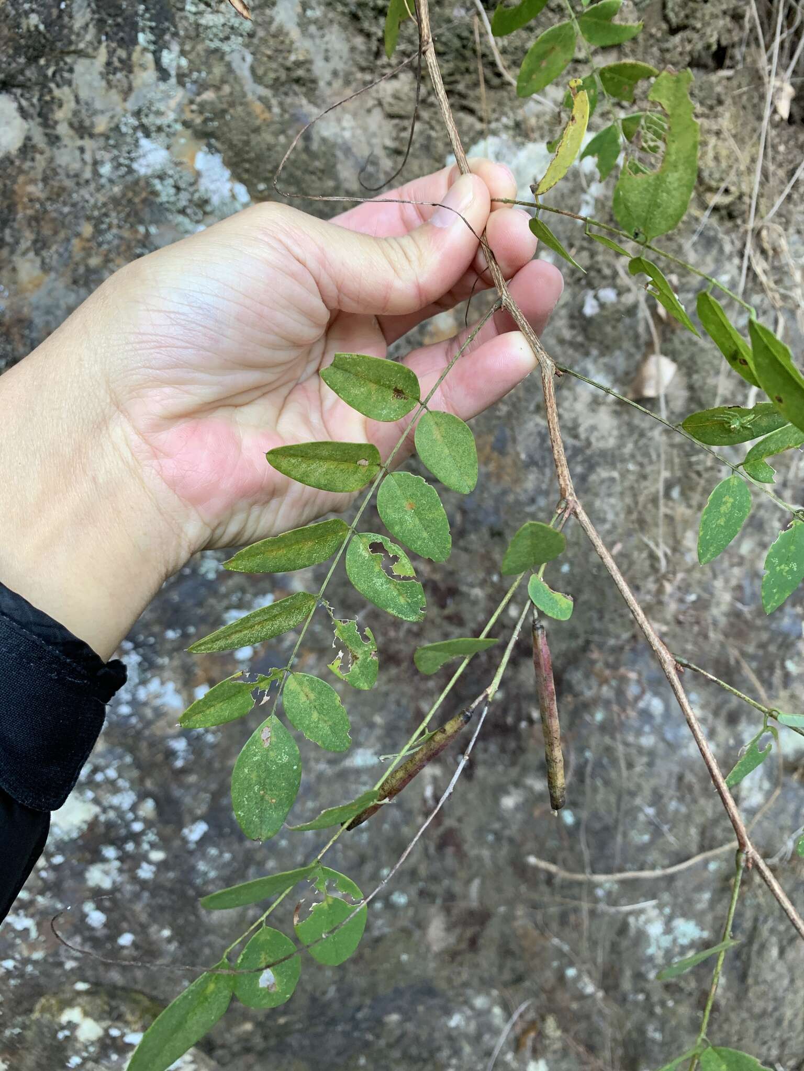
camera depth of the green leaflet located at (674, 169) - 25.6 centimetres
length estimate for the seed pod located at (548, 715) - 5.9 centimetres
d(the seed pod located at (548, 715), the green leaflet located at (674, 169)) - 15.9 centimetres
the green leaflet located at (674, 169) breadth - 2.0 centimetres
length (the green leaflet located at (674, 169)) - 4.8 centimetres
